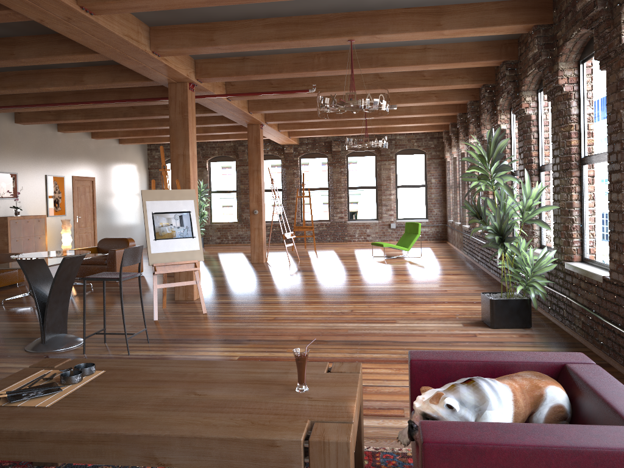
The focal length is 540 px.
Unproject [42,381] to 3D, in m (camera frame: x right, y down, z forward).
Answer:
(-1.29, 0.83, 2.58)

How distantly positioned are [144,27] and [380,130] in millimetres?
9281

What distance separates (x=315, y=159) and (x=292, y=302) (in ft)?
32.6

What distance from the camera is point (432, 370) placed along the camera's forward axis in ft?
8.57

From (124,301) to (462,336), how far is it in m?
4.82

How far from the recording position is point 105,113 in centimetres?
1086

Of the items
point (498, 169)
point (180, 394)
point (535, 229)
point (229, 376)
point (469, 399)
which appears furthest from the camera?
point (535, 229)

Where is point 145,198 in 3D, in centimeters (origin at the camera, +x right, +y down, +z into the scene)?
(-207, -13, 671)

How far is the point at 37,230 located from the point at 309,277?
5894 mm

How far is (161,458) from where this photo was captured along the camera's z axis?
1.96m

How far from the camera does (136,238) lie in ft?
54.0

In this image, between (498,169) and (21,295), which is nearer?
(498,169)

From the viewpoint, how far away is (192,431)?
1.98 meters

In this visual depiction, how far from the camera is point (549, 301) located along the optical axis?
601 cm

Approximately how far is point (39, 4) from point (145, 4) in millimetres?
859

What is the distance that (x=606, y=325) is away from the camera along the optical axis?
4463 mm

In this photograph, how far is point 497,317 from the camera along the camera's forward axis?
5.57m

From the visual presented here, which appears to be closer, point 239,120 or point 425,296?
point 425,296

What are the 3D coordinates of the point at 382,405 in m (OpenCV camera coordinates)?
(0.47, 1.31, 3.61)

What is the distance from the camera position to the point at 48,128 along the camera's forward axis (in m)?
12.3

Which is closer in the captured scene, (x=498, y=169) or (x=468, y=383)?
(x=468, y=383)

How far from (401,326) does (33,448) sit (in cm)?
429

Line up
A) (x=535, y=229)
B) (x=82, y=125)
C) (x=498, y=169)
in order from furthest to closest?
1. (x=82, y=125)
2. (x=535, y=229)
3. (x=498, y=169)
